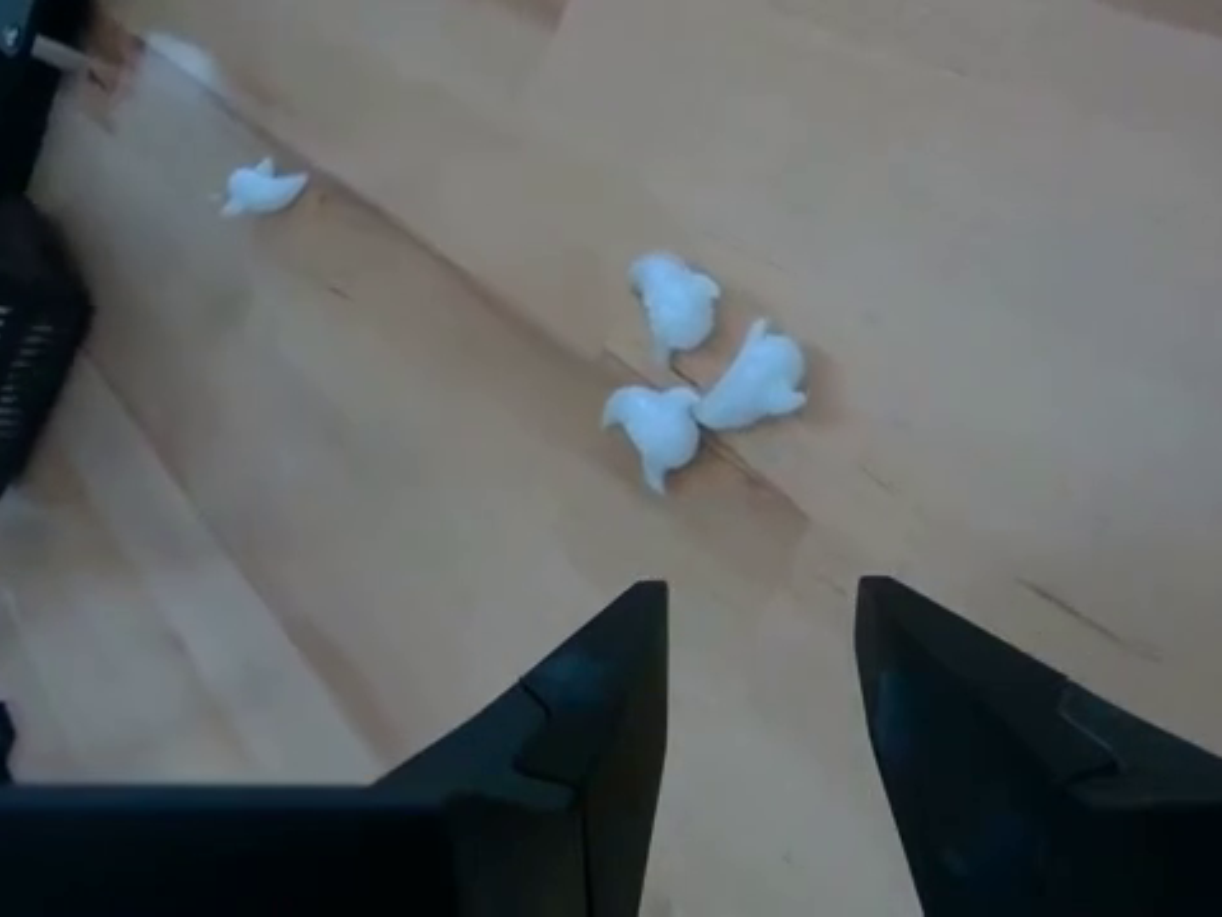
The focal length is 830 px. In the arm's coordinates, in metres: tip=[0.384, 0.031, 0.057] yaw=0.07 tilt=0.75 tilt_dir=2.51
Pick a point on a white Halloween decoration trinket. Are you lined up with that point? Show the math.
White Halloween decoration trinket: pixel (653, 411)
Going straight down, the gripper lands at: (932, 587)
Gap right in the picture ≈ -0.059 m
Gap up in the picture ≈ 0.038 m
Picture right, in the arm's axes = (cos(yaw), sin(yaw)) = (cos(0.07), sin(0.07)) = (0.998, 0.070)
Picture up, in the arm's axes = (-sin(yaw), cos(yaw)) = (-0.070, 0.998)
Move = gap right * picture right + gap up * picture up = -0.059 * (0.998, 0.070) + 0.038 * (-0.070, 0.998) = (-0.062, 0.034) m
New position = tip + move = (0.384, 0.031) + (-0.062, 0.034) = (0.322, 0.065) m
Length of the move = sqrt((-0.062)^2 + 0.034^2) = 0.071 m
Lined up (within 0.02 m)? 0.071 >= 0.02, so no
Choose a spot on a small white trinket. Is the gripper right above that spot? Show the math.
Small white trinket: pixel (675, 291)
Going straight down, the gripper lands at: (932, 587)
Gap right in the picture ≈ -0.054 m
Gap up in the picture ≈ 0.066 m
Picture right, in the arm's axes = (cos(yaw), sin(yaw)) = (cos(0.07), sin(0.07)) = (0.998, 0.070)
Picture up, in the arm's axes = (-sin(yaw), cos(yaw)) = (-0.070, 0.998)
Move = gap right * picture right + gap up * picture up = -0.054 * (0.998, 0.070) + 0.066 * (-0.070, 0.998) = (-0.059, 0.062) m
New position = tip + move = (0.384, 0.031) + (-0.059, 0.062) = (0.325, 0.093) m
Length of the move = sqrt((-0.059)^2 + 0.062^2) = 0.086 m
Lined up (within 0.02 m)? 0.086 >= 0.02, so no
